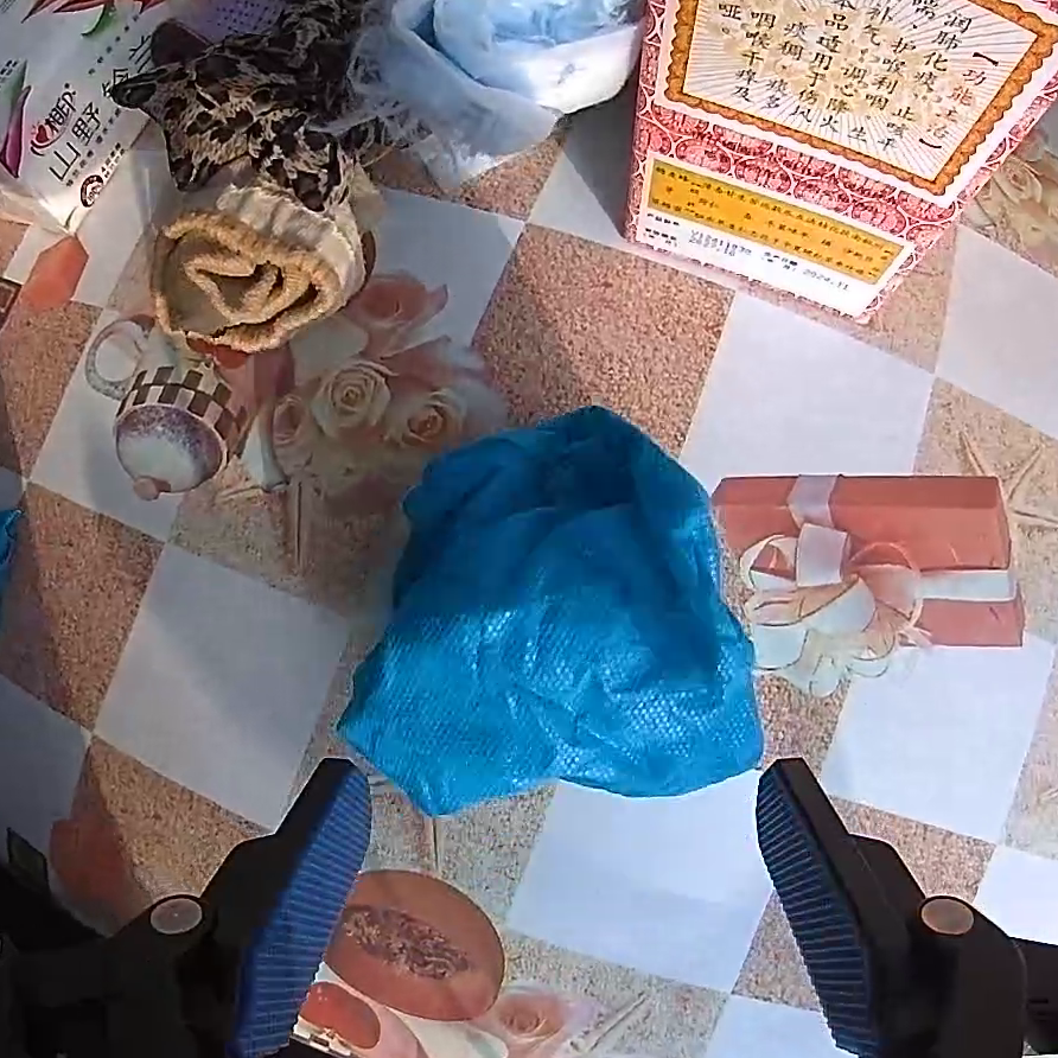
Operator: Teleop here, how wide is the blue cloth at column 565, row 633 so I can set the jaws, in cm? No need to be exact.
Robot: About 7 centimeters.
